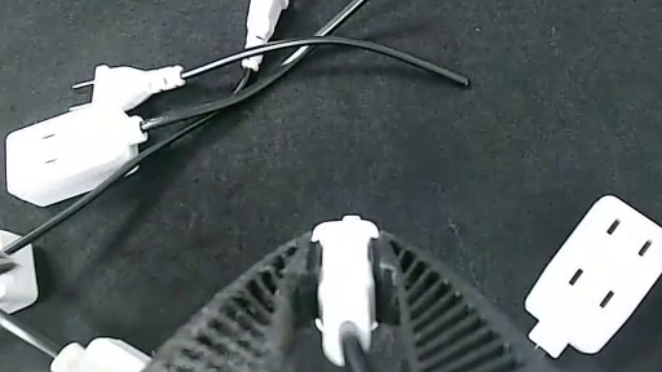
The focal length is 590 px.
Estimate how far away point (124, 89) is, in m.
0.253
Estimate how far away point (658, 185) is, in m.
0.222
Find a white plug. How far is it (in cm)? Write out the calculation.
Location: (348, 295)
Endpoints: (317, 291), (375, 291)
Apparent span = 375 - 317 = 58 px
Physical span ~ 1.2 cm
Depth = focal length * physical span / apparent span = 590 * 1.2 / 58 = 12.2 cm
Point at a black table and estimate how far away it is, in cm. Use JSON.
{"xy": [645, 27], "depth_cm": 24.7}
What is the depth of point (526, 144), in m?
0.236
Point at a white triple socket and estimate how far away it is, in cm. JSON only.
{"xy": [603, 274], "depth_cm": 19.2}
